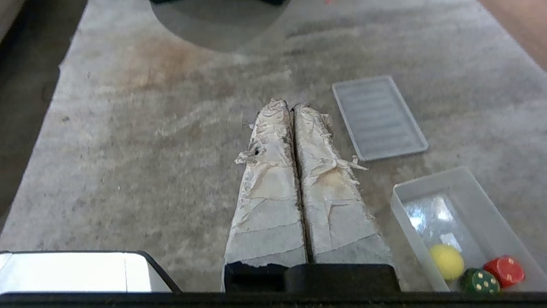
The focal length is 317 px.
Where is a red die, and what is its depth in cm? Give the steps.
Location: (503, 270)
Endpoints: (495, 277), (520, 264)
Apparent span = √((520 − 495)² + (277 − 264)²) = 28 px
Real span ≈ 5.3 cm
Distance from the camera = focal length × real span / apparent span = 317 × 5.3 / 28 = 60.0 cm
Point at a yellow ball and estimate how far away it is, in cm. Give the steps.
Location: (446, 261)
Endpoints: (436, 267), (460, 254)
Apparent span = √((460 − 436)² + (267 − 254)²) = 27 px
Real span ≈ 5.4 cm
Distance from the camera = focal length × real span / apparent span = 317 × 5.4 / 27 = 63.4 cm
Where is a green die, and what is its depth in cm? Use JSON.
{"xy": [481, 281], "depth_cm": 58.3}
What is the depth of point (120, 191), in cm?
81.8
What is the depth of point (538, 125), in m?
0.828
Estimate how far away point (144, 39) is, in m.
1.180
